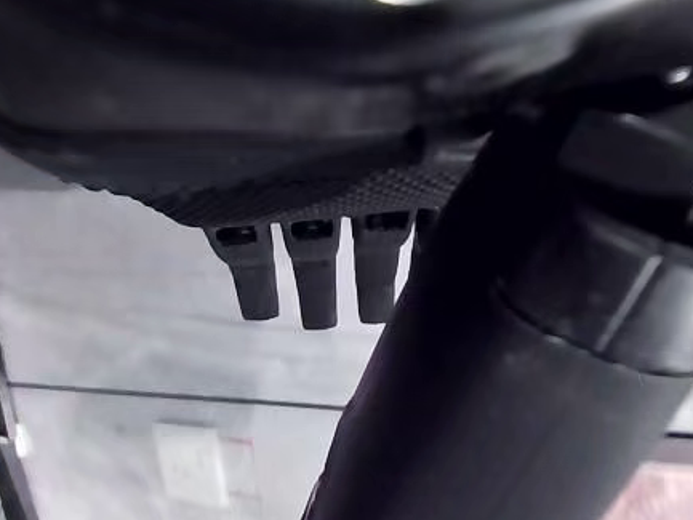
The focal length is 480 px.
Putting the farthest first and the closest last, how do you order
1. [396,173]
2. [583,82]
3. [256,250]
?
[256,250]
[396,173]
[583,82]

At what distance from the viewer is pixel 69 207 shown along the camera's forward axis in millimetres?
581

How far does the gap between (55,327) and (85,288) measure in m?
0.094

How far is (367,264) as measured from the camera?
0.564 ft

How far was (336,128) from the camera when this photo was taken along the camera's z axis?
0.218ft

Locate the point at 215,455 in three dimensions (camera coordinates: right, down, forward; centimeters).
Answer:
(-14.0, 20.8, 49.7)

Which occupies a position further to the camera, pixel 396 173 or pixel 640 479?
pixel 640 479

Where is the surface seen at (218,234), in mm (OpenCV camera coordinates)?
(-39, -7, 150)

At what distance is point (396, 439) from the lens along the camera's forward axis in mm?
61

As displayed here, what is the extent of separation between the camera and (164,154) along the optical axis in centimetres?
7.1

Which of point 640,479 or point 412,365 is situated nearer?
point 412,365

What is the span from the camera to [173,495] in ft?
1.775

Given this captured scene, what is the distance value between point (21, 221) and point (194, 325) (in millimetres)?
318

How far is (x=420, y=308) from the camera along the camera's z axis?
0.061 meters

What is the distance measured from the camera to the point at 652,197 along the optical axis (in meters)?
0.048

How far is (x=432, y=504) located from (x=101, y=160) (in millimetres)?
64

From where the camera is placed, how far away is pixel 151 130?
0.067m

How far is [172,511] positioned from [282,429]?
0.221m

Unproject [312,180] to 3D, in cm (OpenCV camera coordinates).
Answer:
(-0.6, -1.4, 9.1)

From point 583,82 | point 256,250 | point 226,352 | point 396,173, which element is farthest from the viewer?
point 226,352
